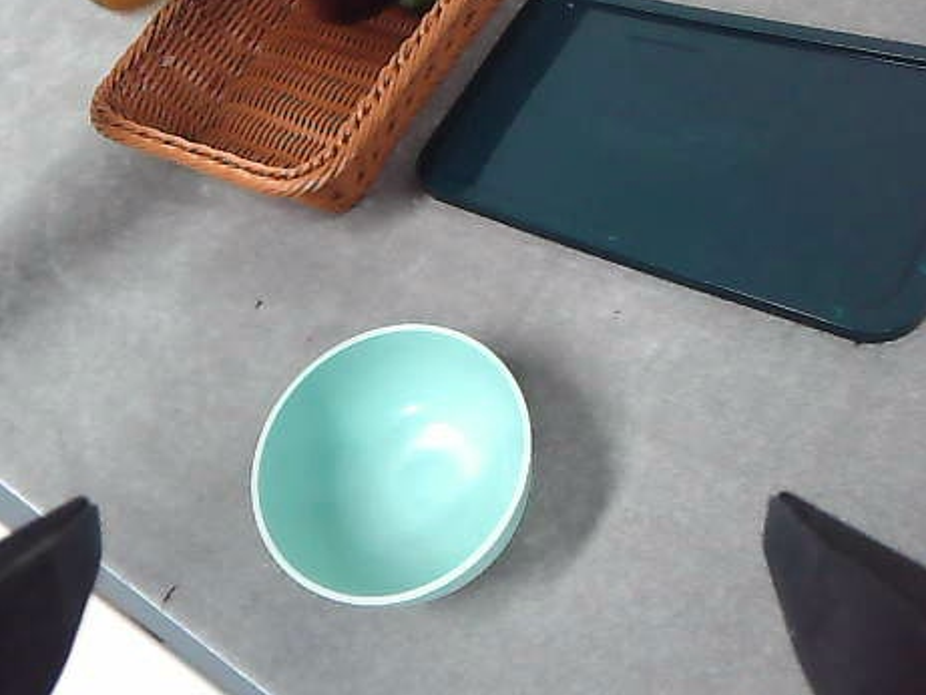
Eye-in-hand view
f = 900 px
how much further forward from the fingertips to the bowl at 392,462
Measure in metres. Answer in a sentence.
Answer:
Counting only the direction the gripper points, the bowl at 392,462 is ahead of the jaw tips by 0.261 metres.
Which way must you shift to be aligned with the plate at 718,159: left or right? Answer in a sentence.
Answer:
The plate at 718,159 lies to the gripper's right.
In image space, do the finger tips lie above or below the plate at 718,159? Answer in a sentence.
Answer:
The finger tips appear below the plate at 718,159 in the photo.
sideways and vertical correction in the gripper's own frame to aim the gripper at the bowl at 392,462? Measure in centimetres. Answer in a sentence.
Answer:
To center the bowl at 392,462 on the tool axis, the gripper moves 1.9 centimetres left and 14.8 centimetres down.
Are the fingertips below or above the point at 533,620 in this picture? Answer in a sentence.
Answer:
In the picture, the fingertips are above the point at 533,620.
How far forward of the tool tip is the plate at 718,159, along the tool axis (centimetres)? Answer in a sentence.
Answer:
To be level with the plate at 718,159, the gripper must still advance 34.3 centimetres.
